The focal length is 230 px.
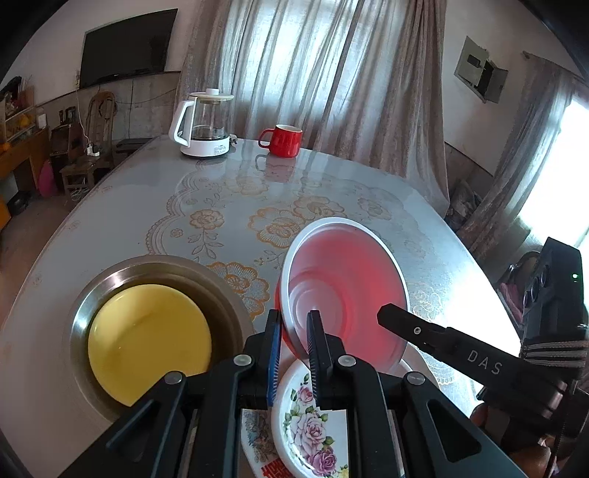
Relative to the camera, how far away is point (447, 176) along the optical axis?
2021mm

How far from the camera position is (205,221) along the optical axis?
33.0 cm

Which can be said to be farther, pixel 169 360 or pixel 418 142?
pixel 418 142

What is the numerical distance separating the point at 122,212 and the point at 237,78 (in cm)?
152.1

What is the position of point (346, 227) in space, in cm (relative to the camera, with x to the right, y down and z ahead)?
(4.0, -2.2, 16.4)

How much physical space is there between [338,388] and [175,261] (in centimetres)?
18.7

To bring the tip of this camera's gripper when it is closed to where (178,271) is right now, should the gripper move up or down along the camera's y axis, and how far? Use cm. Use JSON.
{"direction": "up", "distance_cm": 2.1}

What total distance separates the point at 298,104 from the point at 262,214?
4.919 ft

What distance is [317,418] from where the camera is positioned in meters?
0.16

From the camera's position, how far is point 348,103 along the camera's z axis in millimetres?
1411

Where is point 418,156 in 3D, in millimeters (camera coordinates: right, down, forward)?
(1022, -817, 1504)

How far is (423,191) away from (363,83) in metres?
1.01

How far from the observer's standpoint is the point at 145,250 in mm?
258

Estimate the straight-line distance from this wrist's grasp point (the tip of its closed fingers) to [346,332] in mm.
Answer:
68

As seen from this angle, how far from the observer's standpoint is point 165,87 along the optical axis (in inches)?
46.60

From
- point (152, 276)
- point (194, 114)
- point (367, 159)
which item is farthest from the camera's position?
point (367, 159)

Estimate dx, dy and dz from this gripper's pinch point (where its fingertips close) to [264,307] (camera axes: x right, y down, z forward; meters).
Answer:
(-0.031, 0.023, 0.119)

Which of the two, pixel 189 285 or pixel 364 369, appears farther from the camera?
pixel 189 285

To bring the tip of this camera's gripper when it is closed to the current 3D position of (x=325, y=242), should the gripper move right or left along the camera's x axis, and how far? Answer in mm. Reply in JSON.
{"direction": "right", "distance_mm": 25}

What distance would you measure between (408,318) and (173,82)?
199.8cm

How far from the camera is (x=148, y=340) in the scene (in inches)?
6.63

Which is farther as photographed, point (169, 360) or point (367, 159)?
point (367, 159)

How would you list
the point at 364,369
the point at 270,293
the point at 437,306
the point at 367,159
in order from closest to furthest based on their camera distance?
the point at 364,369 → the point at 270,293 → the point at 437,306 → the point at 367,159

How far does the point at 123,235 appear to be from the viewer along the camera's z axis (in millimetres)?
263

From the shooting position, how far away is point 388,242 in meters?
0.42

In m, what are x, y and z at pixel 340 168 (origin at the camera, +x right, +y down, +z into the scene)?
(0.149, -0.277, 0.662)

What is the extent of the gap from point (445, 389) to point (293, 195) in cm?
43.8
